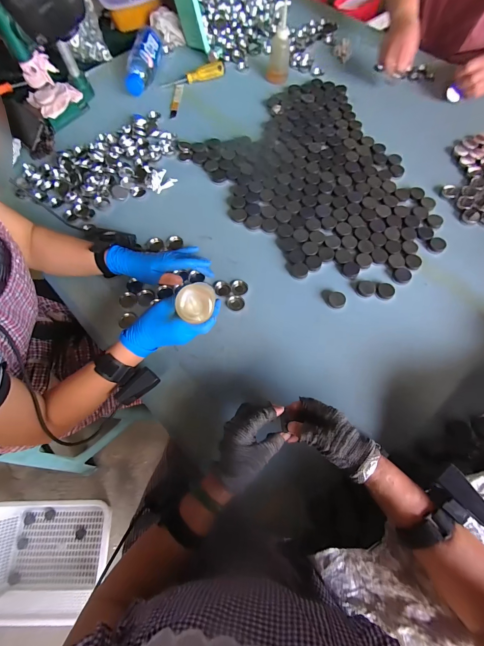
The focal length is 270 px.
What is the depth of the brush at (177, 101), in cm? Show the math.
Edges: (180, 84), (172, 118)
Real size across the line of sight ≈ 9.6 cm
Size in pixels = √((180 - 172)² + (118 - 84)²) = 35 px
Depth = focal length · real size / size in pixels = 270 · 9.6 / 35 = 74.1 cm
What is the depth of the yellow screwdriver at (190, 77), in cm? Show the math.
Edges: (161, 85), (224, 67)
Real size across the line of sight ≈ 18.5 cm
Size in pixels = √((224 - 161)² + (85 - 67)²) = 66 px
Depth = focal length · real size / size in pixels = 270 · 18.5 / 66 = 75.7 cm
